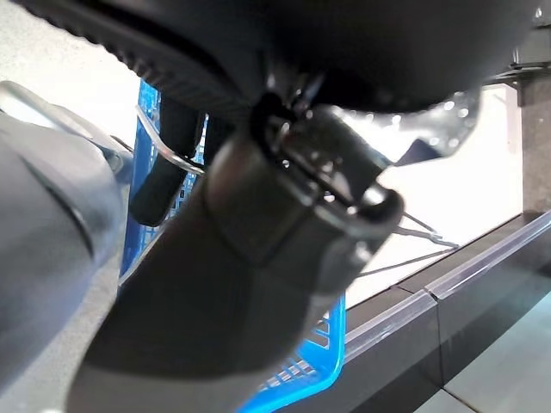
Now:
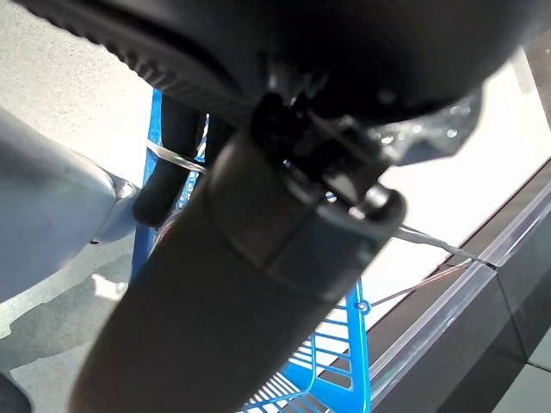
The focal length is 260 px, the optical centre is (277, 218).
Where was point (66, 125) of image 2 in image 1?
[77, 61]
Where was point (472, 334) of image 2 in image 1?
[401, 351]
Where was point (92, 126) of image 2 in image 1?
[103, 69]
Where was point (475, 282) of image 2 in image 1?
[416, 307]
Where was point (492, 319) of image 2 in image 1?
[422, 343]
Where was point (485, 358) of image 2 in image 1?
[406, 374]
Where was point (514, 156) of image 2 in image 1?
[484, 206]
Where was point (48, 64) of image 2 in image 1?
out of view
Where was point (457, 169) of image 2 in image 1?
[431, 204]
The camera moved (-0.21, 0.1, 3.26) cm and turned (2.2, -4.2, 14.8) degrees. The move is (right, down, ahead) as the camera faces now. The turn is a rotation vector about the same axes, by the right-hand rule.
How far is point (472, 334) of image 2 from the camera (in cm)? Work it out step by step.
Same point in image 1: (401, 351)
Lens distortion: small
With the camera's turn undone = (401, 351) rotated by (-2.2, 4.2, -14.8) degrees = (461, 329)
Disparity in x = 461 - 472 = -11 px
Pixels from centre = 461 - 277 = 184 px
Depth = (focal length · move right - pixels from centre · move ahead) / disparity = (260 · (-0.21) - 184 · 3.26) / (-11) = (-54.6 - 599.84) / (-11) = -654.44 / (-11) = 59.5 cm
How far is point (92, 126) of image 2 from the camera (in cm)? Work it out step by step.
Same point in image 1: (103, 69)
Lens distortion: small
With the camera's turn undone = (103, 69) rotated by (-2.2, 4.2, -14.8) degrees = (103, 132)
Disparity in x = 103 - 92 = 11 px
Pixels from centre = 103 - 277 = -174 px
Depth = (focal length · move right - pixels from centre · move ahead) / disparity = (260 · (-0.21) - (-174) · 3.26) / 11 = (-54.6 - (-567.24)) / 11 = 512.64 / 11 = 46.6 cm
